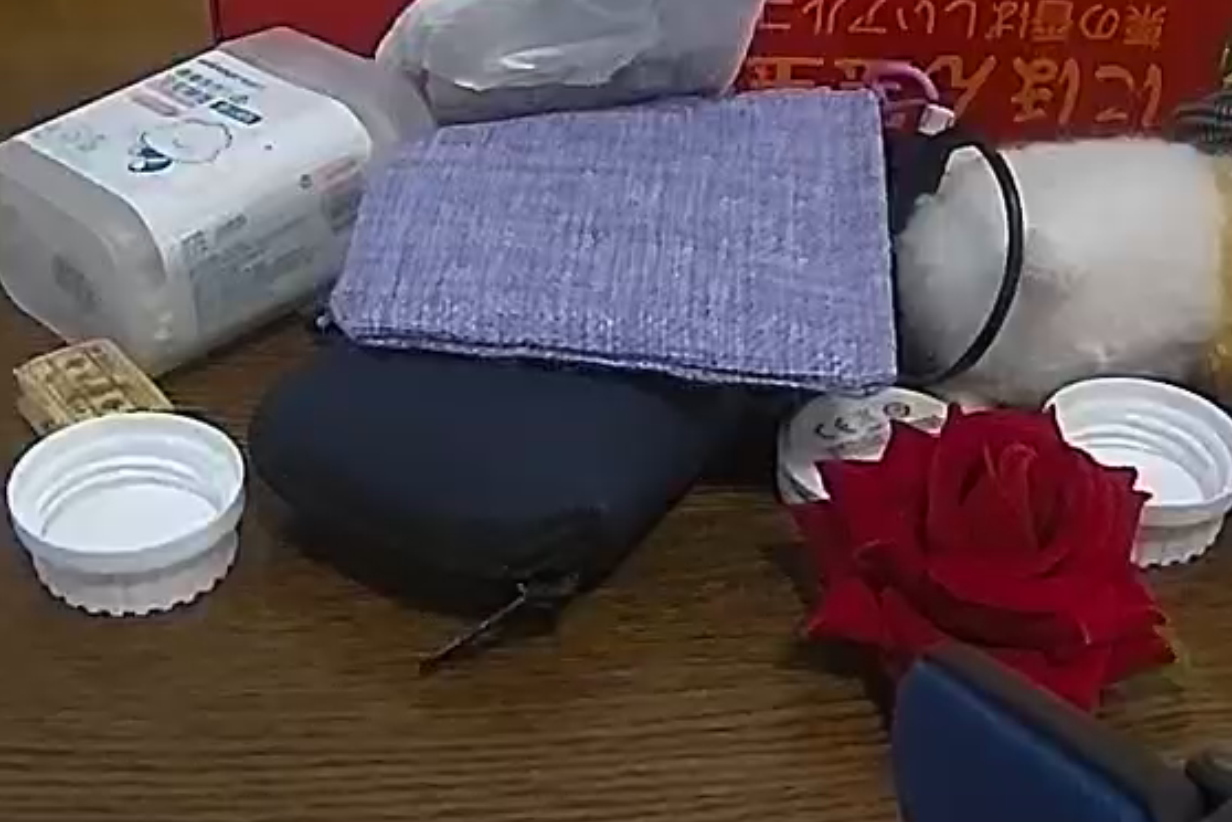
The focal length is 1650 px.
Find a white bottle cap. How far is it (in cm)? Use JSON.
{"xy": [126, 507], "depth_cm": 28.0}
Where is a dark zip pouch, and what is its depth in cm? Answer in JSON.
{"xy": [497, 473], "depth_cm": 26.8}
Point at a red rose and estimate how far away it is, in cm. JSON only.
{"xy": [994, 540], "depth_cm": 23.9}
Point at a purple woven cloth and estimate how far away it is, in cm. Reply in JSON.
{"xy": [630, 241], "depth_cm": 29.9}
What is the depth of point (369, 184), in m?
0.324
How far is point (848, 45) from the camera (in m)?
0.397
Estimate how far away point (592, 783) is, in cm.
24.2
